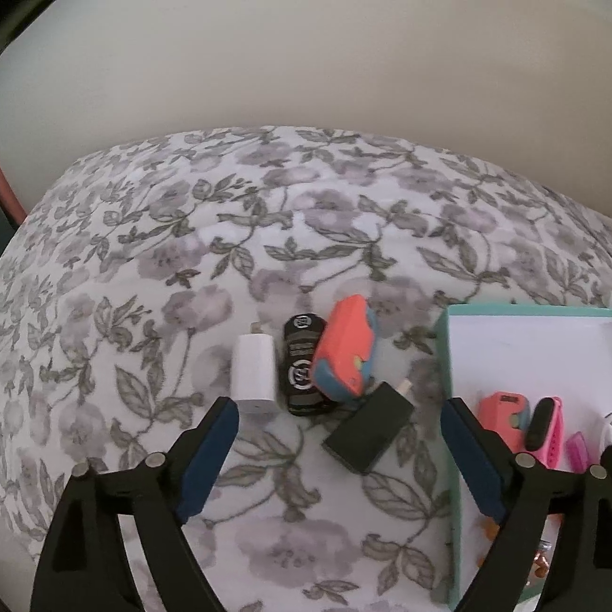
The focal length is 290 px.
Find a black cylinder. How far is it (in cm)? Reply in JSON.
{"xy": [302, 365], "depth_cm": 17.8}
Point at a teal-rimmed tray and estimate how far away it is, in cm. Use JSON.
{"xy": [442, 349], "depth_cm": 19.5}
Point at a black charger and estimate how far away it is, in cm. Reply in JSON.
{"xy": [369, 436], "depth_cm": 14.8}
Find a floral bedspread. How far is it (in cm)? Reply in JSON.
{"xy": [150, 264], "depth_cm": 23.9}
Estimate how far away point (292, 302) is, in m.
0.229
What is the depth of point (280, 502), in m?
0.162
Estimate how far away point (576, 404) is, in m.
0.186
